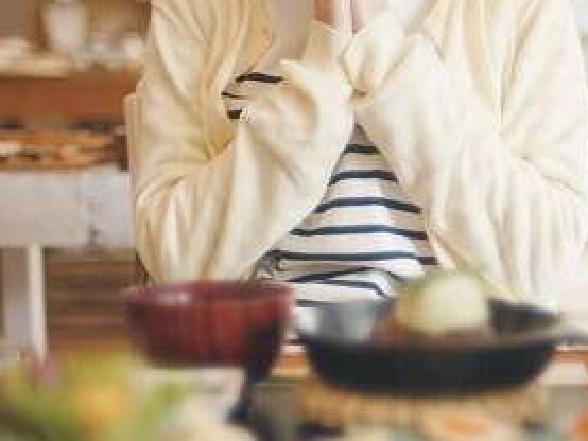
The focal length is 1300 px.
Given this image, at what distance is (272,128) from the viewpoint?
1.40 metres

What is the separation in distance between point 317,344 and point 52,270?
4323 mm

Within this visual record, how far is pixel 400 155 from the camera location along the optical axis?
1400mm

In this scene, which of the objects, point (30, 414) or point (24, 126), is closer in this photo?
point (30, 414)

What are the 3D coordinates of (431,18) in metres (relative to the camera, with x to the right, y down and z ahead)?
(0.17, -0.24, 1.58)

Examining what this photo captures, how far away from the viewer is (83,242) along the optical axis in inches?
106

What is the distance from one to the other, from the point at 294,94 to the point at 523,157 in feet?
0.96

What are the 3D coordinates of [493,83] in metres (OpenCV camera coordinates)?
(0.24, -0.16, 1.55)

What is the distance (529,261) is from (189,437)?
0.66 metres

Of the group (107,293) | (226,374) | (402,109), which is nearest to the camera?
(226,374)

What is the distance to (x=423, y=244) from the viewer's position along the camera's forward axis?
1556 millimetres

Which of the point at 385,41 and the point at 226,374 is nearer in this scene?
the point at 226,374

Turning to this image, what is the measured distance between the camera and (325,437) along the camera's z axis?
2.94ft

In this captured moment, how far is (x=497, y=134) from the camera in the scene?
1.50 meters

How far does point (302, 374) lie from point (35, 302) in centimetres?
210

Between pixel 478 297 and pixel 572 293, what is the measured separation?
151 inches

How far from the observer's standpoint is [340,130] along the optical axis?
1397mm

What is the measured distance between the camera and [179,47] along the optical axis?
1627mm

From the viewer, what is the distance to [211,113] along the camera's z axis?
62.4 inches

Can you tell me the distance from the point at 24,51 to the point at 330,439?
473 cm

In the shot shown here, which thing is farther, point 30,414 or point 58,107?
point 58,107

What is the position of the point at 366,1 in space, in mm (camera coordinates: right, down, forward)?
(78, -236, 1413)

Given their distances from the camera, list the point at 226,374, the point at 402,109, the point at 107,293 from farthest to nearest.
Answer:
the point at 107,293 > the point at 402,109 > the point at 226,374
